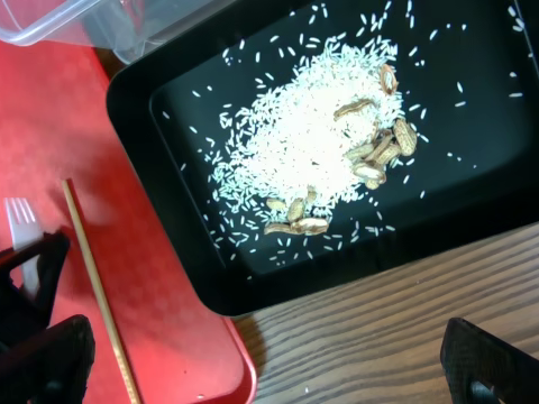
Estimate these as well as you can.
[request] Check whether the red serving tray @ column 12, row 130 sits less than 5.5 inches away from the jaw tips. (Y/N)
[reply] N.
[request] Check whether the black tray @ column 538, row 144 sits less than 22 inches away from the jaw tips. (Y/N)
[reply] Y.
